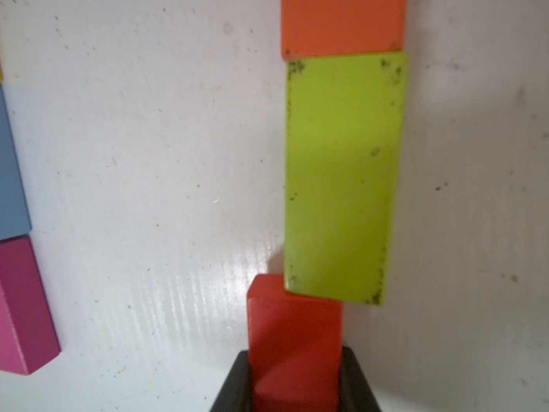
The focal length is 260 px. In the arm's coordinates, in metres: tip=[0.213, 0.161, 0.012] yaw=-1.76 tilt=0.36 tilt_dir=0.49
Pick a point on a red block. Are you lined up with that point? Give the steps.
Red block: at (293, 320)
Where the gripper would land: (292, 367)
Error right in the image ≈ 0.003 m
Error up in the image ≈ 0.024 m
Image right, in the arm's axes = (cos(yaw), sin(yaw)) = (cos(-1.76), sin(-1.76)) = (-0.188, -0.982)
Image up, in the arm's axes = (-sin(yaw), cos(yaw)) = (0.982, -0.188)
Move = error right × image right + error up × image up = 0.003 × (-0.188, -0.982) + 0.024 × (0.982, -0.188) = (0.023, -0.007) m
Target = tip + move = (0.213, 0.161) + (0.023, -0.007) = (0.236, 0.154) m
Distance to move = √(0.023² + (-0.007)²) = 0.024 m
Lined up (within 0.02 m)? 0.024 ≥ 0.02, so no
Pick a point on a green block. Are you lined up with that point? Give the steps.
Green block: at (342, 179)
Where the gripper would land: (292, 367)
Error right in the image ≈ 0.015 m
Error up in the image ≈ 0.064 m
Image right, in the arm's axes = (cos(yaw), sin(yaw)) = (cos(-1.76), sin(-1.76)) = (-0.188, -0.982)
Image up, in the arm's axes = (-sin(yaw), cos(yaw)) = (0.982, -0.188)
Move = error right × image right + error up × image up = 0.015 × (-0.188, -0.982) + 0.064 × (0.982, -0.188) = (0.060, -0.027) m
Target = tip + move = (0.213, 0.161) + (0.060, -0.027) = (0.273, 0.134) m
Distance to move = √(0.060² + (-0.027)²) = 0.066 m
Lined up (within 0.02 m)? 0.066 ≥ 0.02, so no
